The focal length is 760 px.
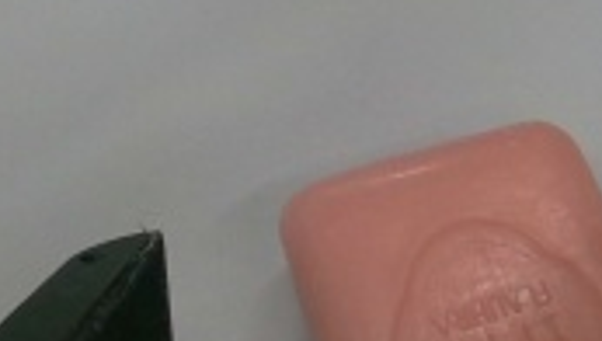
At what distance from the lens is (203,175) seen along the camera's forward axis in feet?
0.516

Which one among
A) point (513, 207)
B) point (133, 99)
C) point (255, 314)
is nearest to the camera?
point (513, 207)

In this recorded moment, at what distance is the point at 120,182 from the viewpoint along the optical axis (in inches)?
6.24

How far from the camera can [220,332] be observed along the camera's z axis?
142 mm

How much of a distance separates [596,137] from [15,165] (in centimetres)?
12.1

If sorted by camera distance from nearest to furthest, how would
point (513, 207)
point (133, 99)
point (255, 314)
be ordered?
point (513, 207), point (255, 314), point (133, 99)

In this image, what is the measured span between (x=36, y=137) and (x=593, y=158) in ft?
0.381

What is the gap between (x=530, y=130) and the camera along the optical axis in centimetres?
12.8

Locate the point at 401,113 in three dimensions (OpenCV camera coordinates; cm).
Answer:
(2.2, -1.2, 16.0)

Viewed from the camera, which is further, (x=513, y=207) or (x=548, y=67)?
(x=548, y=67)

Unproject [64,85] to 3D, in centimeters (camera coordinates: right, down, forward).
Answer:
(-5.1, -1.8, 17.1)

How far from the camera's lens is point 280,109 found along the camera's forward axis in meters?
0.163

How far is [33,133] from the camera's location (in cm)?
16.6

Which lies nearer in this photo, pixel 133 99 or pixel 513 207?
pixel 513 207

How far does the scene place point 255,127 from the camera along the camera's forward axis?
162 millimetres

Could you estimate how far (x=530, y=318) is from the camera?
110 mm

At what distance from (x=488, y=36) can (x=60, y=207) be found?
9.8 cm

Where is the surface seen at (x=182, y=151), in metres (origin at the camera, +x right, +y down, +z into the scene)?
(-0.024, -0.004, 0.161)

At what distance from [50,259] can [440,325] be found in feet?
0.267

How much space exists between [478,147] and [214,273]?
0.185 feet

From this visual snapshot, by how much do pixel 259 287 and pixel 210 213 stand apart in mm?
19

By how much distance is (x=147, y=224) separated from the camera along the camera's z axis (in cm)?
15.4
